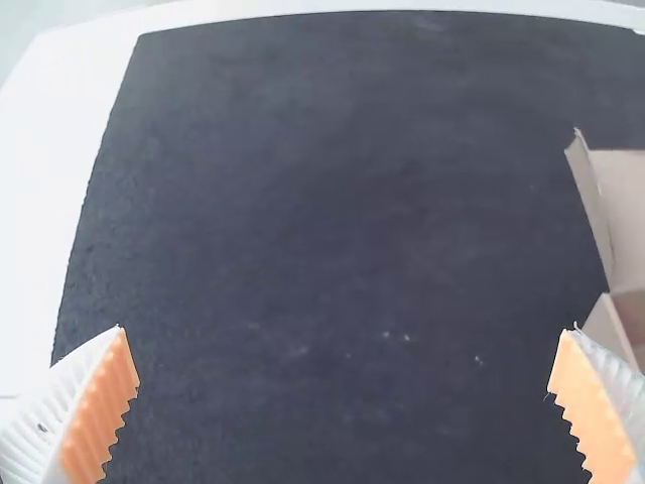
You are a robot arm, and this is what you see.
How far do you reckon the spot at (301, 388) is from the spot at (65, 204)? Answer in cm. -> 34.1cm
Looking at this photo, what's the depth of the spot at (65, 204)? Answer in cm. -> 53.4cm
Please report the distance between the lens and the spot at (103, 279). Answer in cm. -> 46.5cm
Pick the nearer of the spot at (142, 272) and the spot at (301, 388). -> the spot at (301, 388)
Is the spot at (454, 168) or the spot at (31, 316) the nearer one? -> the spot at (31, 316)
Camera distance of the spot at (607, 120)? Answer in cm. -> 65.7cm
